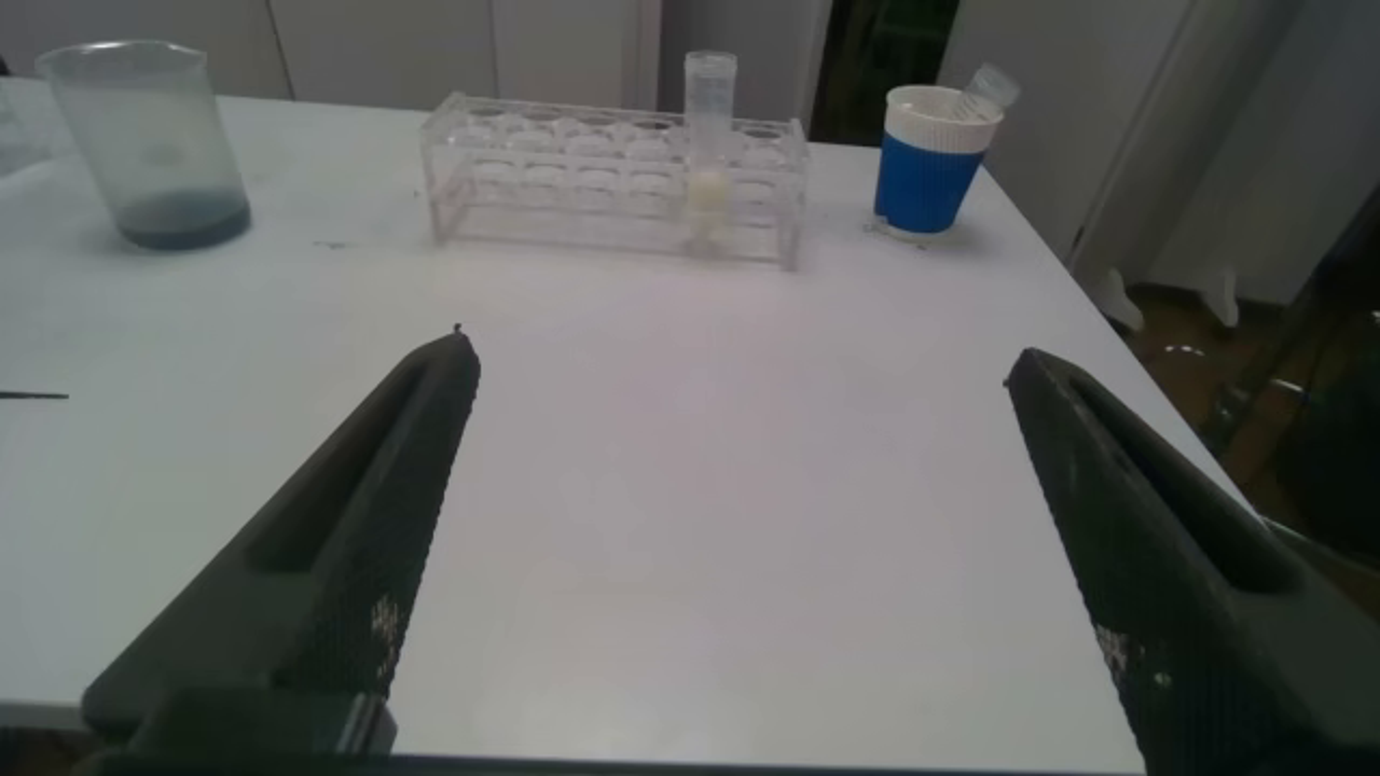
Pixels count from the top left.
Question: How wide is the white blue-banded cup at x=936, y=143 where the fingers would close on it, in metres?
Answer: 0.063 metres

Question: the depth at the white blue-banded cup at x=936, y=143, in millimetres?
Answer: 454 millimetres

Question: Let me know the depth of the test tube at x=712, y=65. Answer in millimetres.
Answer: 405 millimetres

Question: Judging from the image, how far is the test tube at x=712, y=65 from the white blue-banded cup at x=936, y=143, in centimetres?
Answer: 15.9 centimetres

